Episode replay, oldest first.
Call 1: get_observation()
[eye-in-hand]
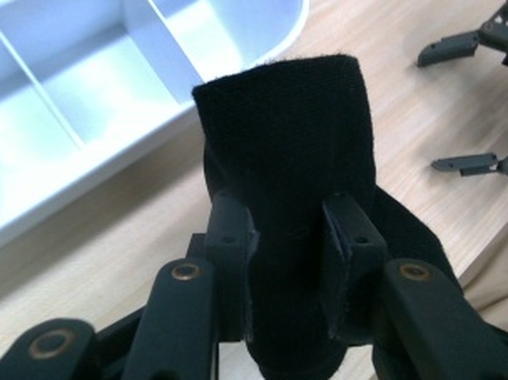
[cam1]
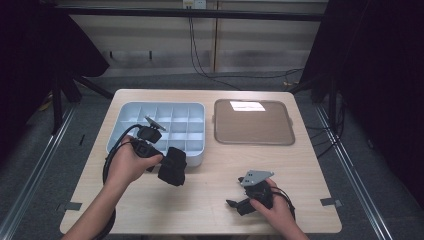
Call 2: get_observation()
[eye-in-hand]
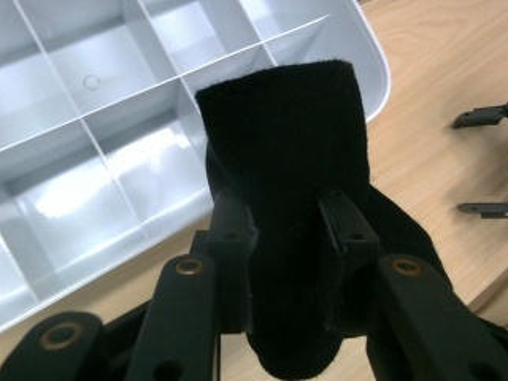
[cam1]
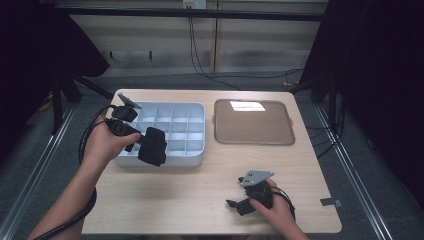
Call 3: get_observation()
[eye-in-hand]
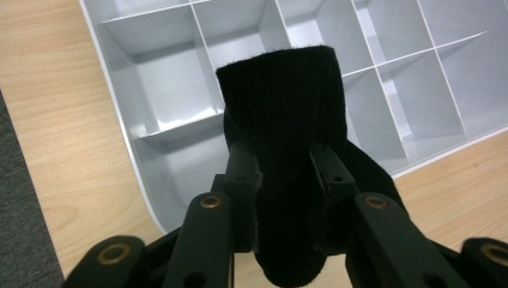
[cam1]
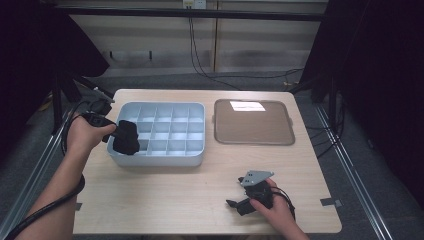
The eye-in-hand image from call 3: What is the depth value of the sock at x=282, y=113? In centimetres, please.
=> 8.5 centimeters
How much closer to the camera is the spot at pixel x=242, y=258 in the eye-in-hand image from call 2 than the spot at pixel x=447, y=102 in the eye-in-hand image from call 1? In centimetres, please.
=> 22.4 centimeters
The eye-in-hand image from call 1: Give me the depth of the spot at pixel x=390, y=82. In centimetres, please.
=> 27.9 centimeters
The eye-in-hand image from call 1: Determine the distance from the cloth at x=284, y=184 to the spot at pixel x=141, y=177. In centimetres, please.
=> 14.2 centimeters
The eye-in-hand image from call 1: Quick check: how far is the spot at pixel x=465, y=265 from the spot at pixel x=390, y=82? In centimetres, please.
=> 15.5 centimeters
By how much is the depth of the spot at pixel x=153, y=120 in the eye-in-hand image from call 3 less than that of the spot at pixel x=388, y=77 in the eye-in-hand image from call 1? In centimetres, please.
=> 6.5 centimeters
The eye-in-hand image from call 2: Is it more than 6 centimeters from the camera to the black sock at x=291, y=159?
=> yes
